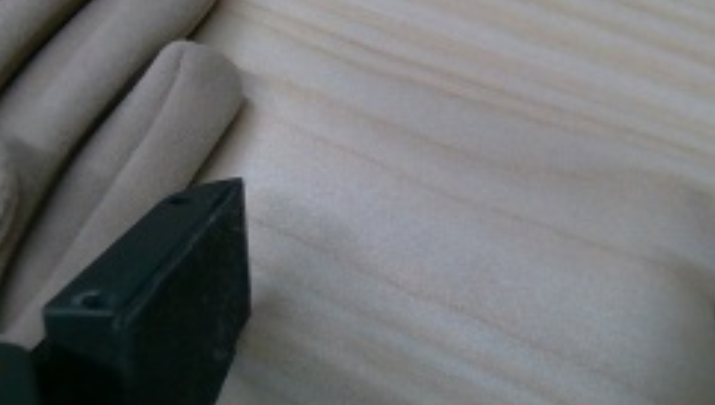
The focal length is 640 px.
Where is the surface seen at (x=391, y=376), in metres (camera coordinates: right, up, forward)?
(0.006, -0.027, 0.102)

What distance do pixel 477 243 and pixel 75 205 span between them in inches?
2.60

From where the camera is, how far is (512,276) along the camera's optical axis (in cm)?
10.7

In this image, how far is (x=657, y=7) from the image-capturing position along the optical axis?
0.128 meters

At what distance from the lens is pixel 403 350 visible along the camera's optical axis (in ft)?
0.340

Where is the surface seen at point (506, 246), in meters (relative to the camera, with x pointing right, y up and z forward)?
(0.026, -0.008, 0.109)

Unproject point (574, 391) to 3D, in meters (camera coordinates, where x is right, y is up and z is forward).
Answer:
(0.034, -0.029, 0.098)

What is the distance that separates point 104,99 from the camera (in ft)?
0.374

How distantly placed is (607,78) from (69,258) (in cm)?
10.1

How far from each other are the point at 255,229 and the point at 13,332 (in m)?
0.039

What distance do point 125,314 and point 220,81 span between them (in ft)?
0.219

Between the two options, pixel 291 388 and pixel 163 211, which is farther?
pixel 291 388

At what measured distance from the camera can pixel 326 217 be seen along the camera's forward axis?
115mm

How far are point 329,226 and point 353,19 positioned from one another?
0.157 feet

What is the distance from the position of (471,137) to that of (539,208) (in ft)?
0.062

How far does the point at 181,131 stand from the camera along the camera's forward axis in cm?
11.4

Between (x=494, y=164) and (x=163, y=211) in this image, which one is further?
(x=494, y=164)

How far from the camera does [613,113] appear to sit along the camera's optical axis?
0.388 ft

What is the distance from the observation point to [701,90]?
118 millimetres

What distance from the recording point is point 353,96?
0.126 m
